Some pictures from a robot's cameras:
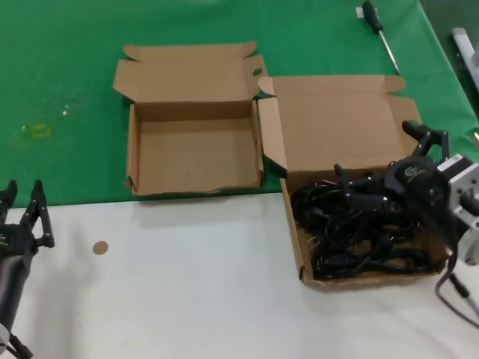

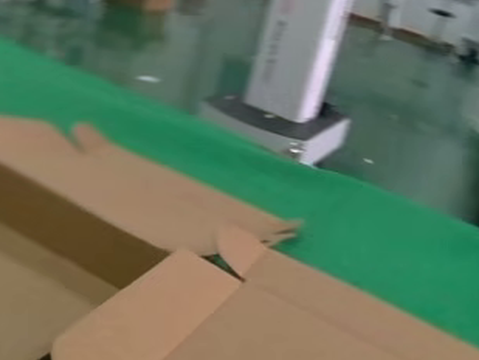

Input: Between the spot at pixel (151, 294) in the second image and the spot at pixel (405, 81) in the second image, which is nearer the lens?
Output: The spot at pixel (151, 294) in the second image.
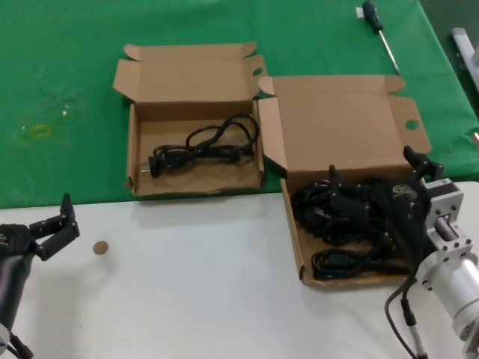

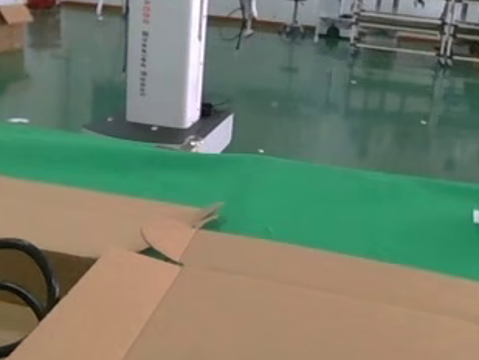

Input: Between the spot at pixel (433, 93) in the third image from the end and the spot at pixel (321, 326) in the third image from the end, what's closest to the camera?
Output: The spot at pixel (321, 326) in the third image from the end.
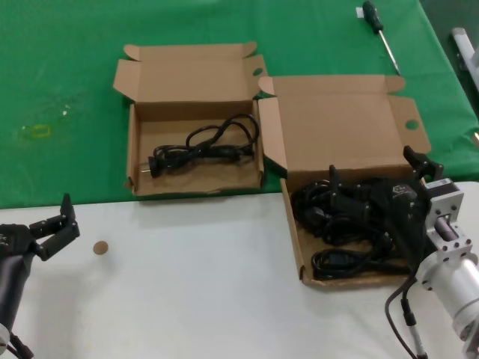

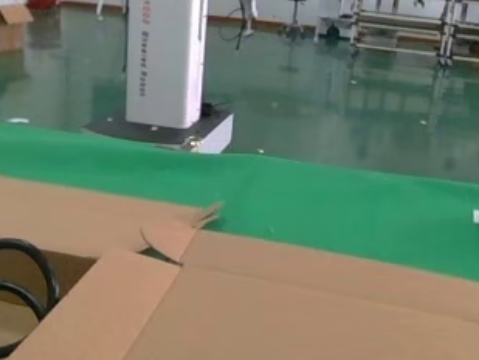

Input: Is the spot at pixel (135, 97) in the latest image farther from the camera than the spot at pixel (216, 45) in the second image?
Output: Nope.
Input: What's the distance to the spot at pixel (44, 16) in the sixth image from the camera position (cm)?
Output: 701 cm.
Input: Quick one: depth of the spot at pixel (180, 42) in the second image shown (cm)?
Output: 471 cm.
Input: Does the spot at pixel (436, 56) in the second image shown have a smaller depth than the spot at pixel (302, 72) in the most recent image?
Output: Nope.
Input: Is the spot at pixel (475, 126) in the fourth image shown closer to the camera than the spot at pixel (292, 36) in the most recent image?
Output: Yep.
